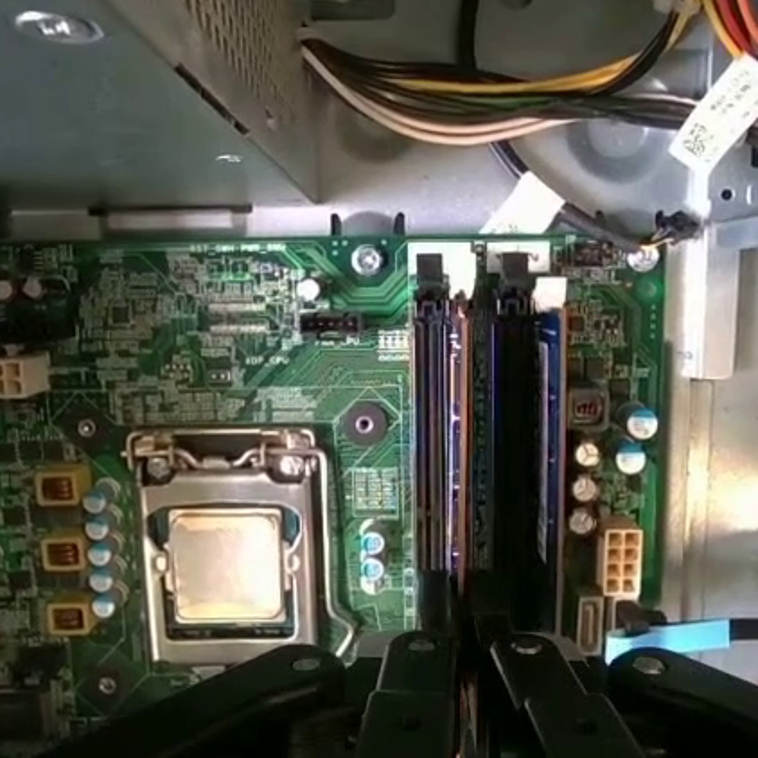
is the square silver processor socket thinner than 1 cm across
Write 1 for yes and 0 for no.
0
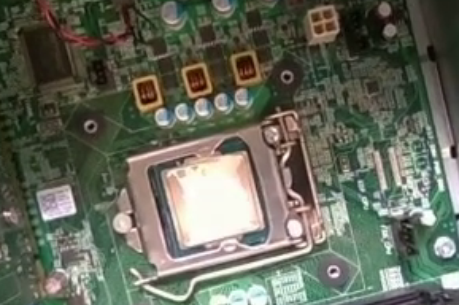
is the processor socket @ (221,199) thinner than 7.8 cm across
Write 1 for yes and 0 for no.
1
